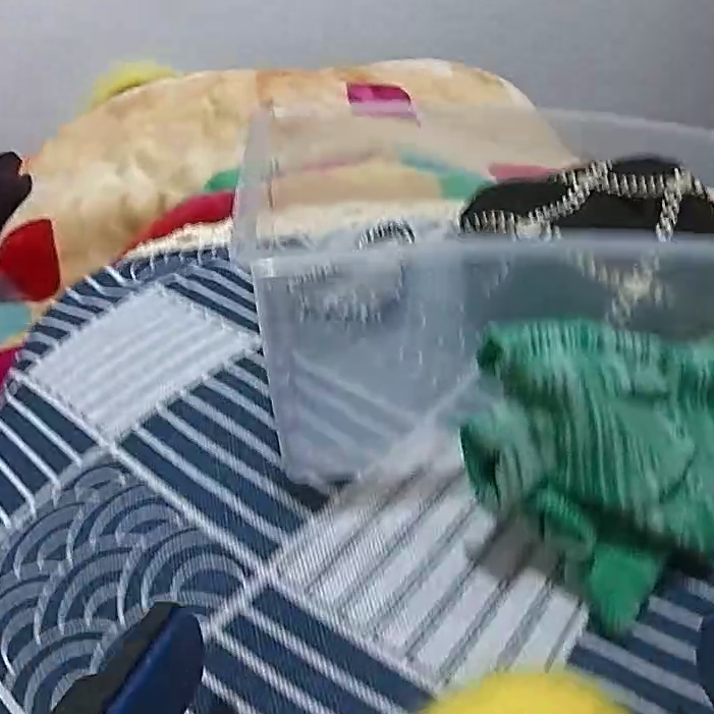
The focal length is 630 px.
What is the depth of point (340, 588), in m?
0.151
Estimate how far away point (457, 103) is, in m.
0.737
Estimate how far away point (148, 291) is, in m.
0.248
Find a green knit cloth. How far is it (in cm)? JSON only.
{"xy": [621, 441], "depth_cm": 14.0}
